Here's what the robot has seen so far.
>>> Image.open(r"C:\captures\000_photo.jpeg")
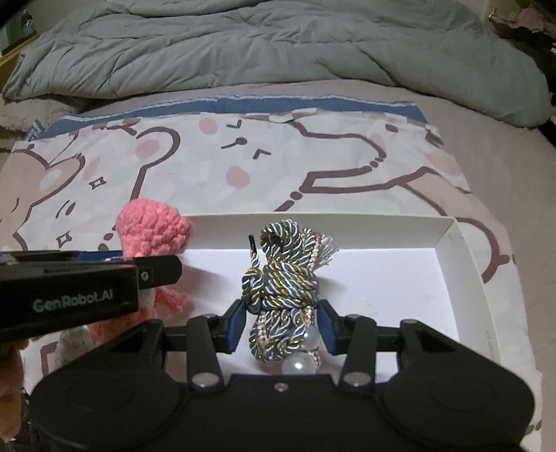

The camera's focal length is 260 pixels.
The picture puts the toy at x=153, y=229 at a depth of 16 cm.
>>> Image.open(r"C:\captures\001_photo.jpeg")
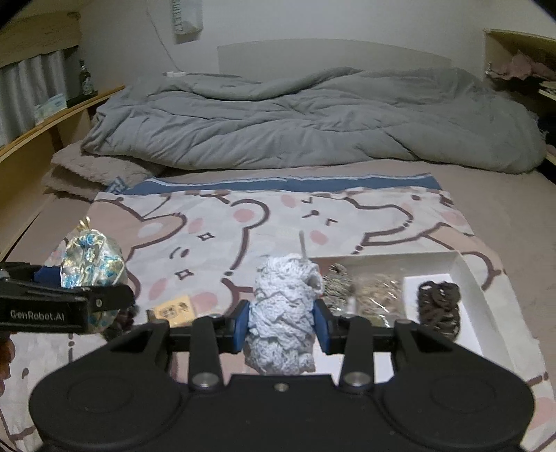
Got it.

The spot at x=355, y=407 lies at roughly 5 cm from the camera.
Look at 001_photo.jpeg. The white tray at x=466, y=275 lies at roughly 33 cm from the camera.
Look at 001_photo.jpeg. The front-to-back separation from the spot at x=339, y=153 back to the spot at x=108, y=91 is 20 cm.
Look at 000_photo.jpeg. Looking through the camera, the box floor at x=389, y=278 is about 24 cm away.
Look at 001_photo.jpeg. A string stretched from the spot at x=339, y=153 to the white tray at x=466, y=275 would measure 53 cm.
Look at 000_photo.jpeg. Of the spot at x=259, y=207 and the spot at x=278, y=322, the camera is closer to the spot at x=278, y=322.
